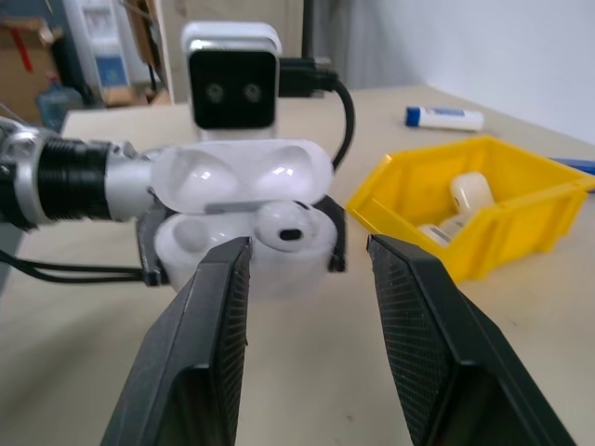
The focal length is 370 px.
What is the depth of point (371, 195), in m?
0.34
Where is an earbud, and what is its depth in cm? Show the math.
Location: (285, 223)
Edges: (255, 224), (318, 228)
Apparent size = √((318 - 255)² + (228 - 224)²) = 63 px
Real size ≈ 2.1 cm
Distance from the camera = focal length · real size / apparent size = 370 · 2.1 / 63 = 12.3 cm
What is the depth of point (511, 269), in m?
0.31
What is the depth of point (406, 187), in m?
0.36
